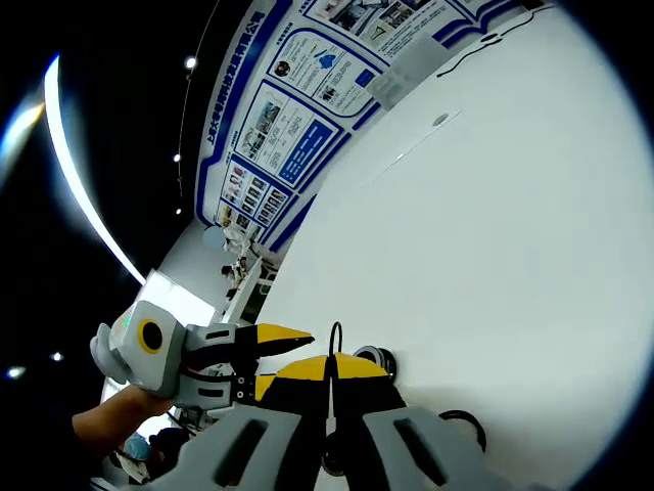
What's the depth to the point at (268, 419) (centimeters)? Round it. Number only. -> 5
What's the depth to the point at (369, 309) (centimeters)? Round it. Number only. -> 22
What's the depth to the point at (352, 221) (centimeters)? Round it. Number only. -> 41
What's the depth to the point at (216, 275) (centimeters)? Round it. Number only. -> 399
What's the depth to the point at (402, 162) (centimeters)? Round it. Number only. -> 36
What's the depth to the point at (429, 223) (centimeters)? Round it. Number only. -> 21
